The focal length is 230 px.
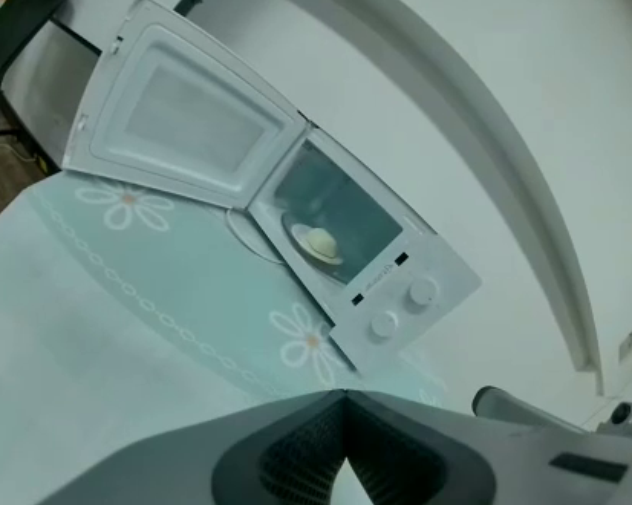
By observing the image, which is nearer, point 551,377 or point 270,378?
point 270,378

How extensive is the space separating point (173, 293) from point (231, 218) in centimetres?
26.2

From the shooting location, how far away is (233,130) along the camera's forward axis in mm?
390

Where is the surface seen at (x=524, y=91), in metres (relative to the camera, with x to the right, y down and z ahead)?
(0.659, -0.566, 0.512)

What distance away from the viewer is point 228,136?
1.294 ft

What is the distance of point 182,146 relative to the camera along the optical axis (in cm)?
35.9

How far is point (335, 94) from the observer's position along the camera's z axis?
0.739m

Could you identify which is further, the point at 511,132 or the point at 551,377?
the point at 551,377

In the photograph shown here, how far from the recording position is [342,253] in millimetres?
503

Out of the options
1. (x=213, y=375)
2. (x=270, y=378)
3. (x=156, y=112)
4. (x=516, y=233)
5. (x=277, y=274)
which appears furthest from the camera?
(x=516, y=233)

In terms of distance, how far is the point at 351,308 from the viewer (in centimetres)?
39.6

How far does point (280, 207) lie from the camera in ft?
1.940

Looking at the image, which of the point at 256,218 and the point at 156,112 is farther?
the point at 256,218

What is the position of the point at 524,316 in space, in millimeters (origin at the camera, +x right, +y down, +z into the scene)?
(1093, 315, 904)

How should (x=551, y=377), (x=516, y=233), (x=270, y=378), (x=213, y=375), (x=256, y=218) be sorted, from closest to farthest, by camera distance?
1. (x=213, y=375)
2. (x=270, y=378)
3. (x=256, y=218)
4. (x=516, y=233)
5. (x=551, y=377)

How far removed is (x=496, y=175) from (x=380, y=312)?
0.851 meters

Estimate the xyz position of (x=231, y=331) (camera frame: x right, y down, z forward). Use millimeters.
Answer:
(-111, 100, 284)

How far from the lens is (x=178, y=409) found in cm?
16.9

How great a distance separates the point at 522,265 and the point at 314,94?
44.81 inches

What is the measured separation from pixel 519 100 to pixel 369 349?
903 millimetres

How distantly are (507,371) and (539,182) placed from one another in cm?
112.7

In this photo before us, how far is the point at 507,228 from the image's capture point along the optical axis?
0.793m

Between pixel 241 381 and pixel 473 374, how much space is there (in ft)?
4.514
